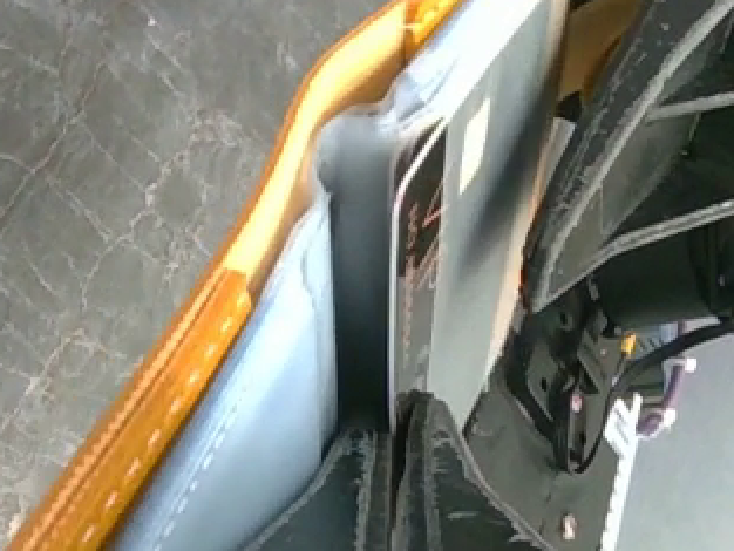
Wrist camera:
What's nearer the camera in this picture, the spot at (x=411, y=52) or the spot at (x=90, y=256)? Reply in plain English.
In the depth comparison of the spot at (x=411, y=52) and the spot at (x=90, y=256), the closer one is the spot at (x=411, y=52).
How far is the spot at (x=603, y=148) from me, looking through this camera? Reply in plain English.
The distance between the lens and the spot at (x=603, y=148) is 15.1cm.
depth of the spot at (x=5, y=453)
Reply in plain English.
The camera sees the spot at (x=5, y=453) at a depth of 25.1cm.
Let me know the depth of the spot at (x=233, y=514). Reply in plain English.
The spot at (x=233, y=514) sits 10.5cm from the camera.
Give me the depth of the spot at (x=369, y=493). Reply in plain English.
Relative to the camera, the spot at (x=369, y=493) sits at a depth of 10.4cm.
What depth does the camera see the spot at (x=308, y=409) at? Reply in plain English.
From the viewpoint of this photo, the spot at (x=308, y=409) is 11.8cm away.
